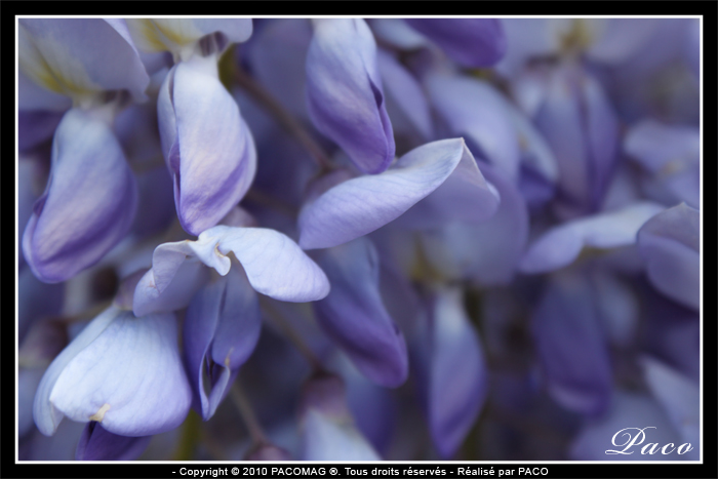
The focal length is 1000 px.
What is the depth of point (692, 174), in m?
0.135
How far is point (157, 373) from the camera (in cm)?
10.2
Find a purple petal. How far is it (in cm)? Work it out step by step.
Location: (401, 196)
Opposite edges: (301, 225), (479, 173)
Size in pixels = √((479 - 301)² + (225 - 173)²) = 185 px
Physical size ≈ 1.9 cm
Distance from the camera = focal length · physical size / size in pixels = 1000 · 1.9 / 185 = 10.3 cm
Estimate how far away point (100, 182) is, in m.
0.107
